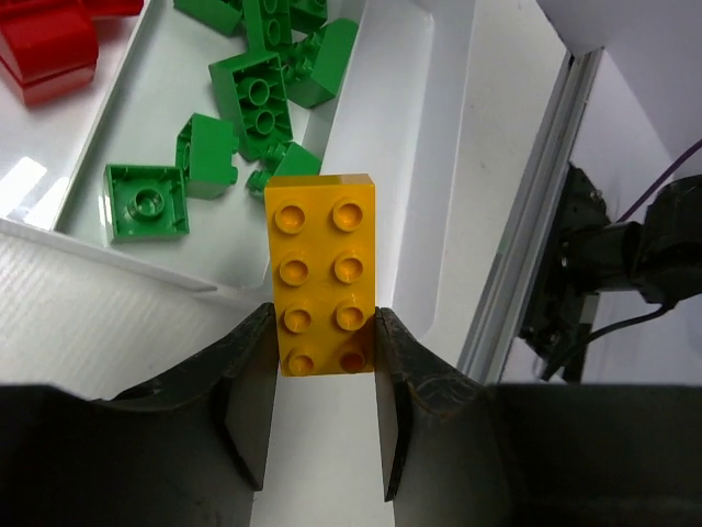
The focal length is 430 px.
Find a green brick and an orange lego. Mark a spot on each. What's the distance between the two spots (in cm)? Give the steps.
Green brick: pixel (147, 209), depth ≈ 20.2 cm
Orange lego: pixel (320, 216), depth ≈ 12.5 cm
Difference across the image ≈ 8.7 cm
Depth difference = 20.2 - 12.5 = 7.7 cm
Total distance = sqrt(difference across the image^2 + depth difference^2) = sqrt(8.7^2 + 7.7^2) = 11.6 cm
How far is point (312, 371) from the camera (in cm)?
13.9
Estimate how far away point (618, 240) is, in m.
0.370
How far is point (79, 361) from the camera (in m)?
0.193
